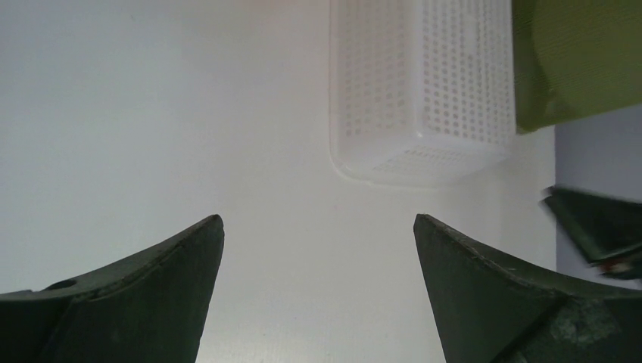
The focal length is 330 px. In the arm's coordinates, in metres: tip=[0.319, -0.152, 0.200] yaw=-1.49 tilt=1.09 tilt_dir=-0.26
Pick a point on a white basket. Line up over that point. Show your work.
White basket: pixel (422, 94)
Going straight down, the gripper lands at: (211, 219)
Error right in the image ≈ 0.177 m
Error up in the image ≈ 0.126 m
Image right, in the arm's axes = (cos(yaw), sin(yaw)) = (cos(-1.49), sin(-1.49)) = (0.081, -0.997)
Image up, in the arm's axes = (-sin(yaw), cos(yaw)) = (0.997, 0.081)
Move = error right × image right + error up × image up = 0.177 × (0.081, -0.997) + 0.126 × (0.997, 0.081) = (0.140, -0.166) m
Target = tip + move = (0.319, -0.152) + (0.140, -0.166) = (0.459, -0.318) m
Length of the move = √(0.140² + (-0.166)²) = 0.217 m
Already lined up (within 0.02 m)? 0.217 ≥ 0.02, so no
